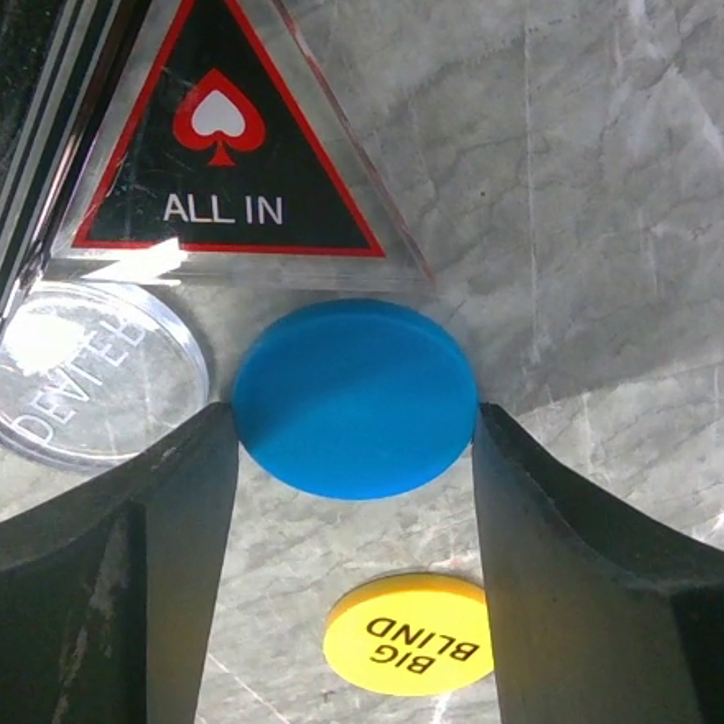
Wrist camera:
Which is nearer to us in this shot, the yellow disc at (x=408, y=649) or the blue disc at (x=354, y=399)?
The blue disc.

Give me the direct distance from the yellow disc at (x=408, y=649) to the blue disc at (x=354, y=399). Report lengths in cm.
About 9.1 centimeters.

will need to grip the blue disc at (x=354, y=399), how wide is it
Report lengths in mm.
About 49 millimeters.

